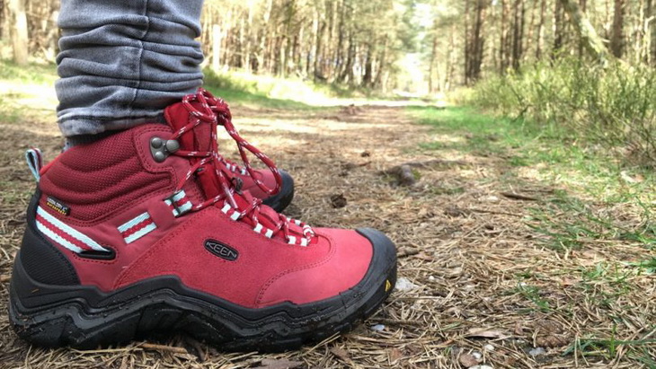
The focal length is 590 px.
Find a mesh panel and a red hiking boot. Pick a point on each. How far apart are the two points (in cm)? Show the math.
Mesh panel: at (101, 178), depth: about 43.4 cm
Red hiking boot: at (181, 247), depth: about 44.1 cm
Offset across the image: about 7.8 cm
Depth offset = 44.1 - 43.4 = 0.7 cm
Distance = sqrt(offset across the image^2 + depth offset^2) = sqrt(7.8^2 + 0.7^2) = 7.8 cm
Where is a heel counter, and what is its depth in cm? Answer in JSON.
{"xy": [43, 254], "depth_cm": 43.3}
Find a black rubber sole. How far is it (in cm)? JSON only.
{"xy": [190, 312], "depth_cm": 43.2}
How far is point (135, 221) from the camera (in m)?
0.438
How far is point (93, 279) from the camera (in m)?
0.430
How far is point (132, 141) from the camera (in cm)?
43.5
